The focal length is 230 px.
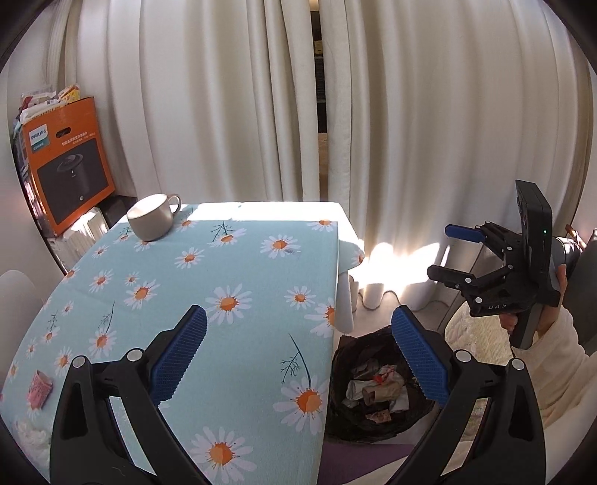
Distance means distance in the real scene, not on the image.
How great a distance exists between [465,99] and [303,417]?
90.7cm

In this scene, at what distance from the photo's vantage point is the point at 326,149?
0.789m

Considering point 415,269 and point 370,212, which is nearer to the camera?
point 370,212

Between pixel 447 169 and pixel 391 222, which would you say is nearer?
pixel 447 169

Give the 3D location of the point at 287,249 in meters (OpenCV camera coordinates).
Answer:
(-0.016, 0.009, 0.365)

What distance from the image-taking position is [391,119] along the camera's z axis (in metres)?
0.592

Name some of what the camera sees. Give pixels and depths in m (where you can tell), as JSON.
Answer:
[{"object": "white crumpled wad", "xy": [26, 433]}, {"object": "daisy tablecloth", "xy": [224, 284], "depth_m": 0.309}, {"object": "small pink packet", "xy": [39, 388]}, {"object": "black-lined trash bin", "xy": [377, 384], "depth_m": 0.491}, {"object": "beige mug", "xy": [151, 218], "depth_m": 0.384}]

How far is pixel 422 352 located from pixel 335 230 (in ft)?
1.080

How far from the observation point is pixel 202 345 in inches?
9.01

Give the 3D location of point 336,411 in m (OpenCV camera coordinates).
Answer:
(0.076, 0.332, 0.361)

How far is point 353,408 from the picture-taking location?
456mm

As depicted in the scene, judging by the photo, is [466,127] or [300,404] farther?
[466,127]

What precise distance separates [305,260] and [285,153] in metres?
0.499

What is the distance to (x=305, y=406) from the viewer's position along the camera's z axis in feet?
0.567

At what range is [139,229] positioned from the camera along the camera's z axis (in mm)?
382

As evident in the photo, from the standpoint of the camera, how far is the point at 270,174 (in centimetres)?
76.8

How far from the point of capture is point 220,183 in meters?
0.843

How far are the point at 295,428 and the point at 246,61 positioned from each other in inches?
34.44
